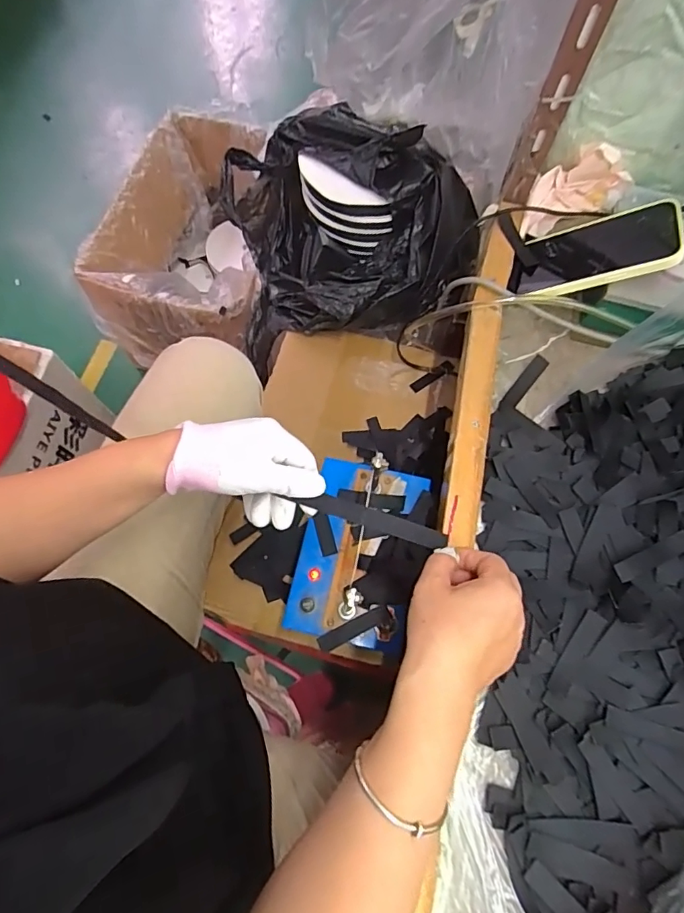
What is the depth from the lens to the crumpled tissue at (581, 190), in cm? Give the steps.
Edge pixels: (520, 226), (633, 181)
Real size across the line of sight: about 13.2 cm
Size in the image = sqrt((633 - 520)^2 + (226 - 181)^2) = 122 px
Focal length: about 490 px
Distance = focal length * real size / size in the image = 490 * 13.2 / 122 = 53.0 cm
